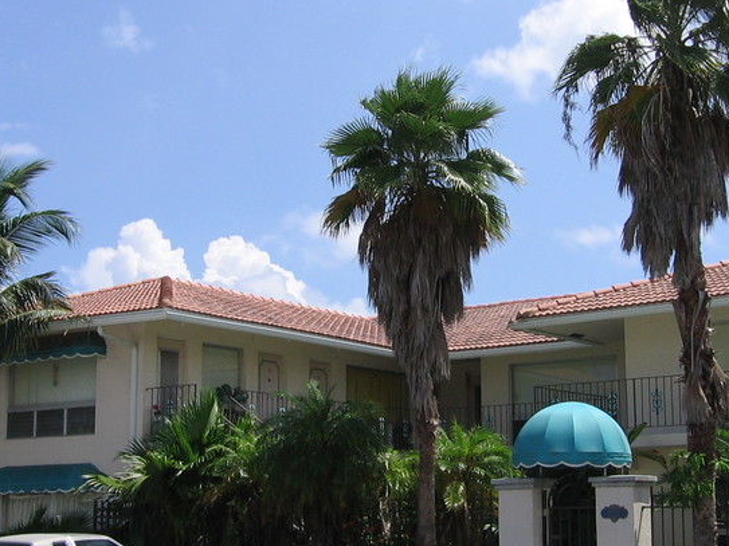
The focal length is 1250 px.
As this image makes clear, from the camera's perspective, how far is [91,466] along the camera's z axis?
2641 centimetres

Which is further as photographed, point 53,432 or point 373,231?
point 53,432

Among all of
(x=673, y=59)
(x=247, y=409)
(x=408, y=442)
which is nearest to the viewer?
(x=673, y=59)

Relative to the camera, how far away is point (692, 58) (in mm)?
17142

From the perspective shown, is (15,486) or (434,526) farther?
(15,486)

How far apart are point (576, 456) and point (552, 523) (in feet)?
10.4

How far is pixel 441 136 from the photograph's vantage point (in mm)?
19381

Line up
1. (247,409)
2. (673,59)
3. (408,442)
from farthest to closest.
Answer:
(408,442) → (247,409) → (673,59)

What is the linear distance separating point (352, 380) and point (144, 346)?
7.13 m

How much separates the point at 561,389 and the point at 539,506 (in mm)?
9492

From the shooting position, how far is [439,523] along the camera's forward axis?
2082cm

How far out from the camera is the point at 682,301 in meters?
17.4

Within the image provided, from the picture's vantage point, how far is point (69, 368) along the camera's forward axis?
1090 inches

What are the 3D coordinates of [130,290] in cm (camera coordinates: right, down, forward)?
(-528, 40, 2863)

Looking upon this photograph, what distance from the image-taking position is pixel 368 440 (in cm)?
2038

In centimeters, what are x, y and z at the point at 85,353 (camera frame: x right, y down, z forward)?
(-582, 169, 2645)

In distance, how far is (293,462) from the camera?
20.1 m

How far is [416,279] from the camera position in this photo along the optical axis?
64.1 ft

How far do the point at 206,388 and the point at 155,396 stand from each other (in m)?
1.25

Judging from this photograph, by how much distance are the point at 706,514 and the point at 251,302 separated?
15.3 m

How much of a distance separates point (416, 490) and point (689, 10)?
885 cm

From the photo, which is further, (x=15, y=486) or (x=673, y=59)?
(x=15, y=486)

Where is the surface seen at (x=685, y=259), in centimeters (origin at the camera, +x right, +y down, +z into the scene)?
(444, -19, 1714)
